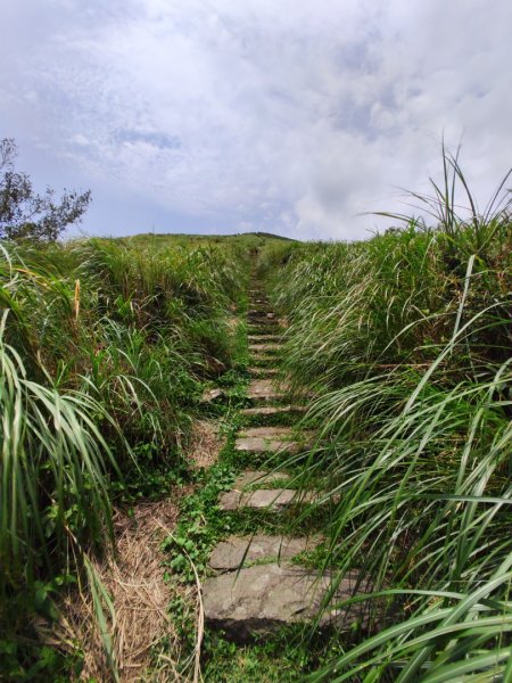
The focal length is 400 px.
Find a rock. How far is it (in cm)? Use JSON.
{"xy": [273, 600], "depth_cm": 158.5}
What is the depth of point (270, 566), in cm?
173.4
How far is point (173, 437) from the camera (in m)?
2.374
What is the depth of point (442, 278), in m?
2.069
